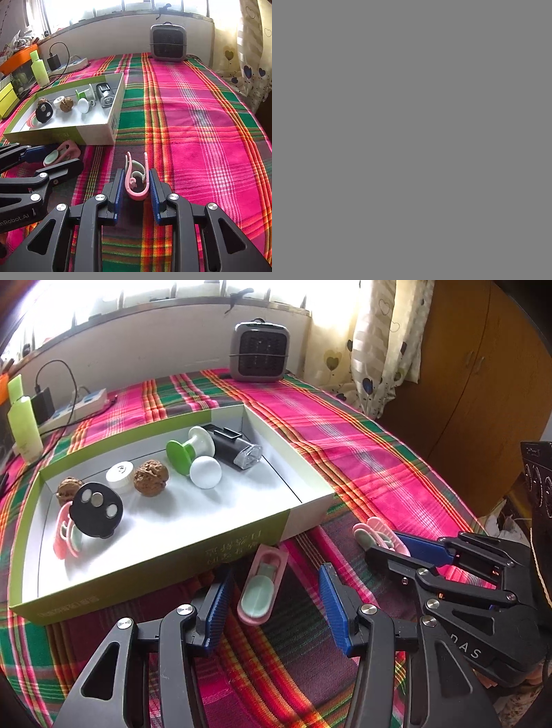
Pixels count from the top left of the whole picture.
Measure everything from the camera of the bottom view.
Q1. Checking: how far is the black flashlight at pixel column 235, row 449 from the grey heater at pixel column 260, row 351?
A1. Approx. 296 mm

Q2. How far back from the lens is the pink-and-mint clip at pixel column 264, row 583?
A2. Approx. 105 mm

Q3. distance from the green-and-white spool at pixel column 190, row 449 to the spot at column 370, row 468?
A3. Approx. 192 mm

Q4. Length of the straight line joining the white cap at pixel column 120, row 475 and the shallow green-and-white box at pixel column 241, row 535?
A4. Approx. 118 mm

